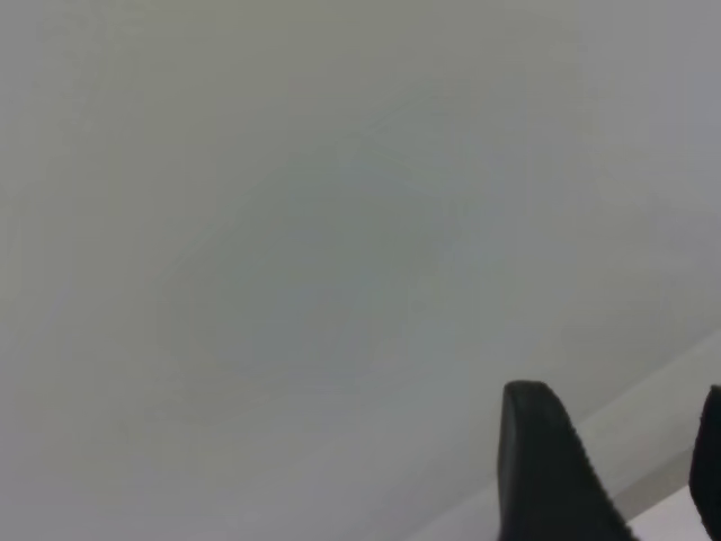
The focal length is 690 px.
What's the depth to the point at (362, 381)?
~17.4 inches
Is the point at (165, 452) set back farther from the camera than the point at (230, 178)? Reply YES or NO.
YES
From the camera, how far is the point at (480, 195)?
~16.0 inches
Please estimate how far the point at (480, 195) lies from the point at (68, 490).
~11.9 inches
how far away is the point at (252, 204) from the camera in this shot
~14.6 inches
How far is the point at (68, 490) from where the picture was taken?
~16.3 inches
